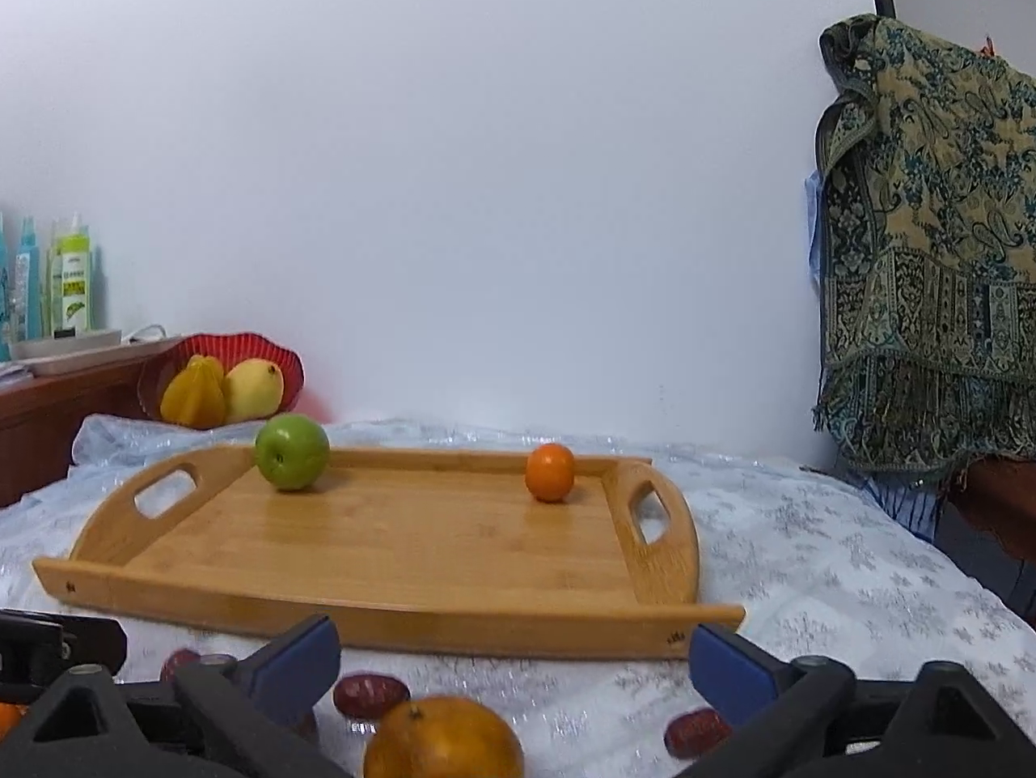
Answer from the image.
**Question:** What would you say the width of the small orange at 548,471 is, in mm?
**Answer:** 35

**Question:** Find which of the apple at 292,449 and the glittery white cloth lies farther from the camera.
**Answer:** apple

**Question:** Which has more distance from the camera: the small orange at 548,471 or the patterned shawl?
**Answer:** patterned shawl

